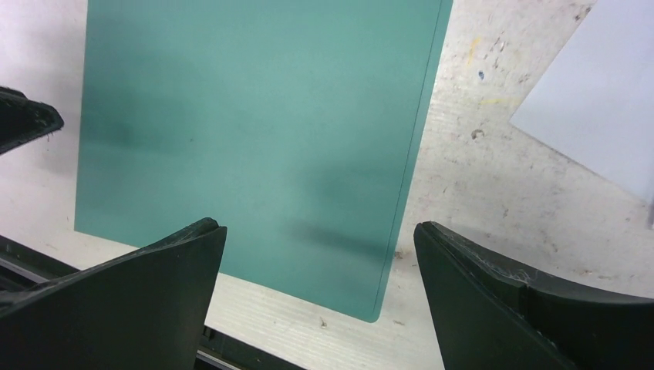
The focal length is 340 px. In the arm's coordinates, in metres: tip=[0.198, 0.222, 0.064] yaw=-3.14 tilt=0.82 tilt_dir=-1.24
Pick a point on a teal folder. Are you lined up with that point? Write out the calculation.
Teal folder: pixel (255, 100)
Where the gripper would land if lowered vertically: (351, 204)
Offset right in the image ≈ -0.065 m
Offset up in the image ≈ 0.065 m
Image right, in the arm's axes = (cos(yaw), sin(yaw)) = (cos(-3.14), sin(-3.14)) = (-1.000, -0.002)
Image up, in the arm's axes = (-sin(yaw), cos(yaw)) = (0.002, -1.000)
Move = offset right × image right + offset up × image up = -0.065 × (-1.000, -0.002) + 0.065 × (0.002, -1.000) = (0.065, -0.065) m
Goal = tip + move = (0.198, 0.222) + (0.065, -0.065) = (0.263, 0.157) m
Distance to move = √(0.065² + (-0.065)²) = 0.092 m
Lined up (within 0.02 m)? 0.092 ≥ 0.02, so no
